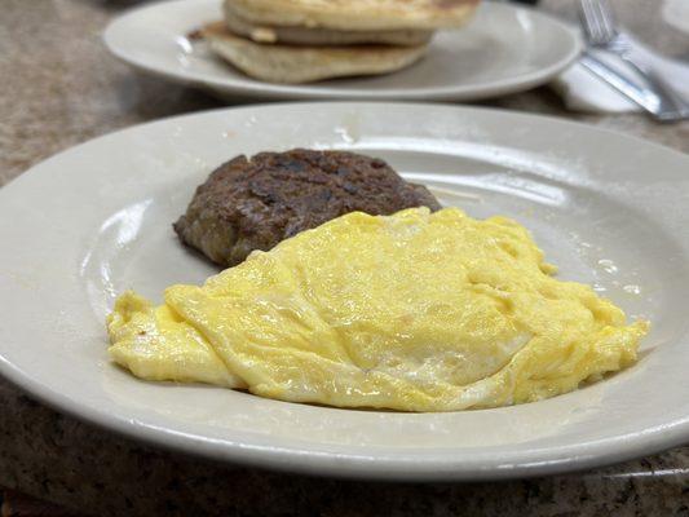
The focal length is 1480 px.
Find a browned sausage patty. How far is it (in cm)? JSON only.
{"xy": [287, 198], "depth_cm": 60.8}
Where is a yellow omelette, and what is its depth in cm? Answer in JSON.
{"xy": [383, 321], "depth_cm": 51.7}
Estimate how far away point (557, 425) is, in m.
0.473
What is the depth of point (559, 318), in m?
0.531
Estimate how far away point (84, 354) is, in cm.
50.2
